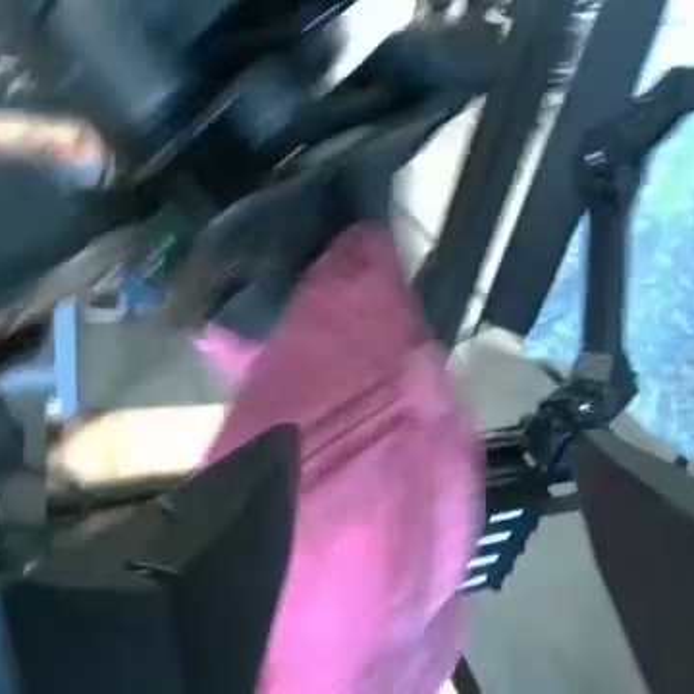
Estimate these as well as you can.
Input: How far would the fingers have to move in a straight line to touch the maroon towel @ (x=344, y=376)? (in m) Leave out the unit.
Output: 0.063
